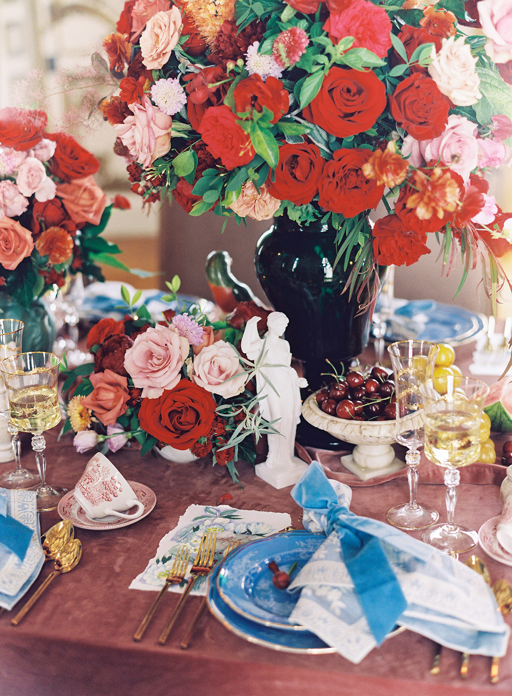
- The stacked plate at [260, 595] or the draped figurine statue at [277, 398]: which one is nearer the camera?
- The stacked plate.
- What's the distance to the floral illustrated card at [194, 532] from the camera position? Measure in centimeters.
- 108.3 centimeters.
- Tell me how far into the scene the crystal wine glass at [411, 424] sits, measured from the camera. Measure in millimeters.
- 1082 millimeters.
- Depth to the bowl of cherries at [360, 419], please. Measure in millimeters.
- 1159 millimeters.
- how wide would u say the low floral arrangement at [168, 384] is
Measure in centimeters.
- 23.6 centimeters.
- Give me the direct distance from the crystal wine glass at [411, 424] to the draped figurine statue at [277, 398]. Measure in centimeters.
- 17.8 centimeters.
